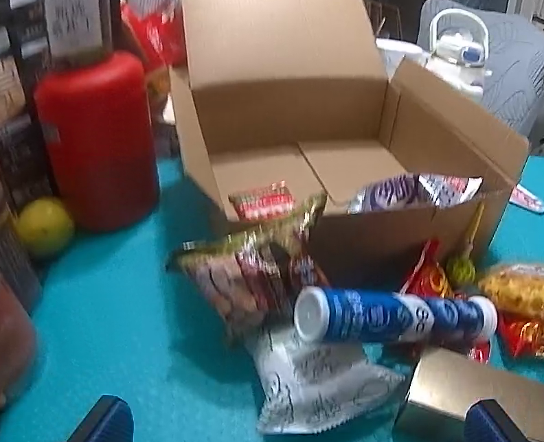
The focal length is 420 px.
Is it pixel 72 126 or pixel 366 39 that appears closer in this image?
pixel 72 126

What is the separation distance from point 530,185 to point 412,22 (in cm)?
321.5

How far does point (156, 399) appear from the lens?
24.4cm

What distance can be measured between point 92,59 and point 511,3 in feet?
6.69

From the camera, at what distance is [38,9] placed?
0.33 metres

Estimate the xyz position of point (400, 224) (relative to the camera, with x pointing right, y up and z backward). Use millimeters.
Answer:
(88, -1, -280)

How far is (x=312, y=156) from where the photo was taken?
0.48 meters

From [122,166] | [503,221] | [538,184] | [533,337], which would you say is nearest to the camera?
[533,337]

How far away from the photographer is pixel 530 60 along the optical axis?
61.6 centimetres

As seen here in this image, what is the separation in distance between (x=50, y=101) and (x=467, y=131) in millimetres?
365

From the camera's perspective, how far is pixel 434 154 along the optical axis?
41.4 centimetres

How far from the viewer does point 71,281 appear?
0.33 m

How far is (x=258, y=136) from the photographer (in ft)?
1.58

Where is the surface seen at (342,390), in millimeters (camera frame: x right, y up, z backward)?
(37, -89, -206)

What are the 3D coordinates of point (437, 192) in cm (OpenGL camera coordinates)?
(14.0, 2.7, -34.0)

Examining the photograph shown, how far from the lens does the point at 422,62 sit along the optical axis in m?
0.54

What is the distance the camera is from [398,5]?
325.8 centimetres

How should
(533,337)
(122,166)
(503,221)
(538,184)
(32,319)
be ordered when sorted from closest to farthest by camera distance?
(533,337), (32,319), (122,166), (503,221), (538,184)

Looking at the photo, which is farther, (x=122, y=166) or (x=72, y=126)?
(x=122, y=166)

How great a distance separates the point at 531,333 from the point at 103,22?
16.28 inches

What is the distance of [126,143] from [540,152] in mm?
1775

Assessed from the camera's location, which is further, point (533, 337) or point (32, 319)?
point (32, 319)

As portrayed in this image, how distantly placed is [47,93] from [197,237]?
186mm
